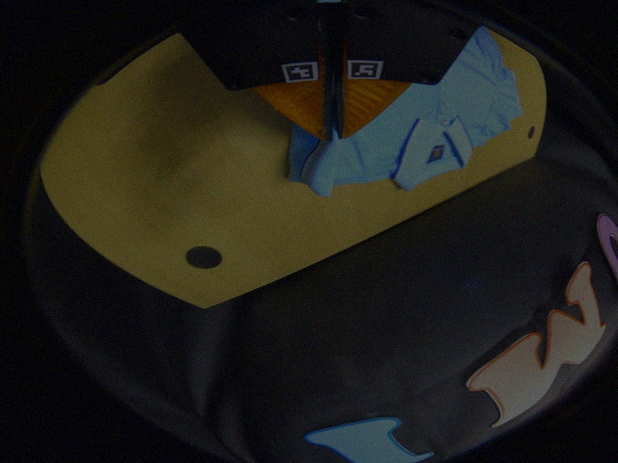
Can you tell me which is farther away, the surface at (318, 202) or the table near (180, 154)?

surface at (318, 202)

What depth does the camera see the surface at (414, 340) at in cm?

22.6

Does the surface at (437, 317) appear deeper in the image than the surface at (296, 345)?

No.

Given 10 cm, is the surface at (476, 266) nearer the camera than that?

No.

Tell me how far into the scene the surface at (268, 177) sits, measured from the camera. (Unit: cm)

21.9

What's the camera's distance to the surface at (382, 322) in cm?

26.4

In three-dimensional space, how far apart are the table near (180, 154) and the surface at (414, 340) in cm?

38.7

